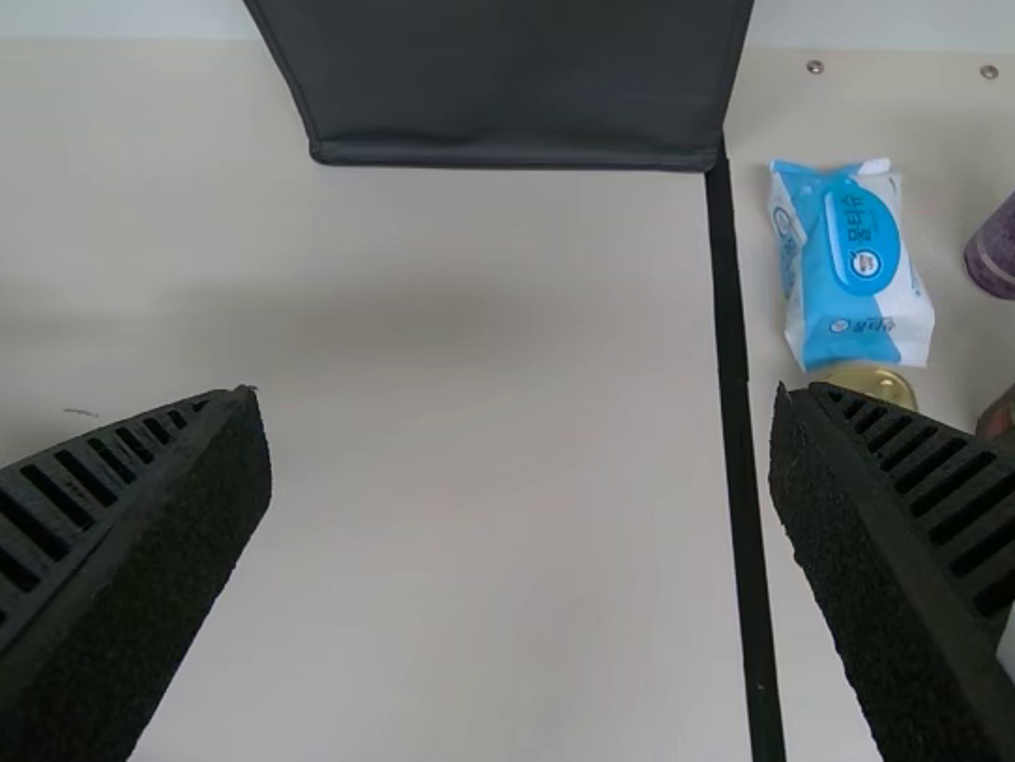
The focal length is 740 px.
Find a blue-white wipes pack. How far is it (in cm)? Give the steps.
Pixel: (860, 307)
Endpoints: (781, 273), (907, 256)
Size in pixels = sqrt((907 - 781)^2 + (273 - 256)^2) = 127 px
Real size ≈ 7.7 cm
Distance = focal length * real size / size in pixels = 740 * 7.7 / 127 = 44.9 cm
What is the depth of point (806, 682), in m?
0.399
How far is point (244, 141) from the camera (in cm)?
54.8
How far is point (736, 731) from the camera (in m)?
0.389
